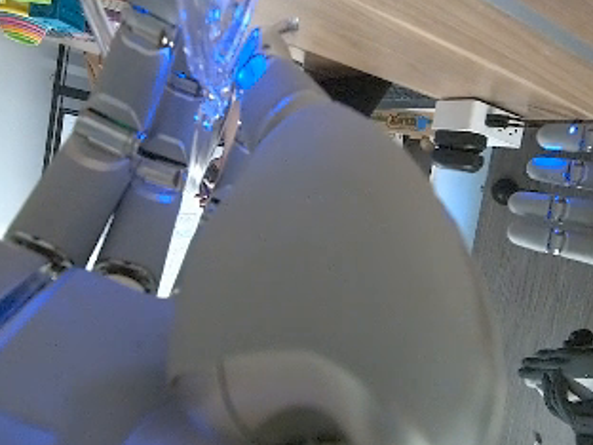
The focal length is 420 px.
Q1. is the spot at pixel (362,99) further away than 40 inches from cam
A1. no

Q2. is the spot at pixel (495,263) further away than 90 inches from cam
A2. no

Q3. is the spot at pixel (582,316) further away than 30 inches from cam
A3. yes

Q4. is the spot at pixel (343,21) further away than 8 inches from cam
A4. yes

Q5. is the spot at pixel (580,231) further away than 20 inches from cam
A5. no

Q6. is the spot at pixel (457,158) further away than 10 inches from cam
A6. yes

